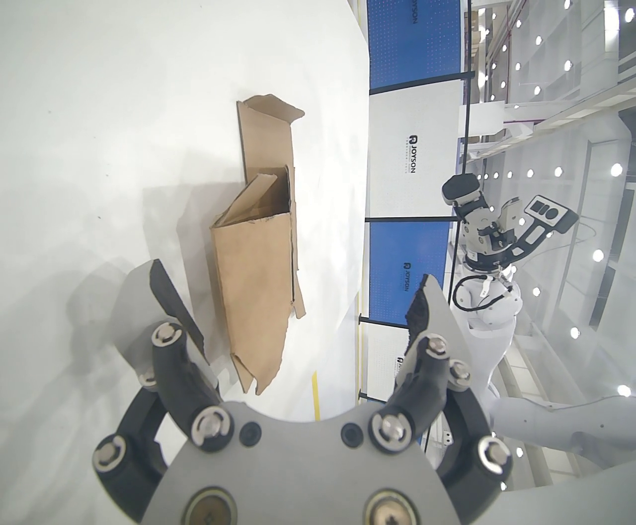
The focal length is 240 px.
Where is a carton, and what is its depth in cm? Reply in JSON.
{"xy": [255, 234], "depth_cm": 15.2}
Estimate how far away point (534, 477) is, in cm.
327.7
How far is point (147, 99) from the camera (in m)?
0.113
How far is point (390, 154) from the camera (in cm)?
274.5
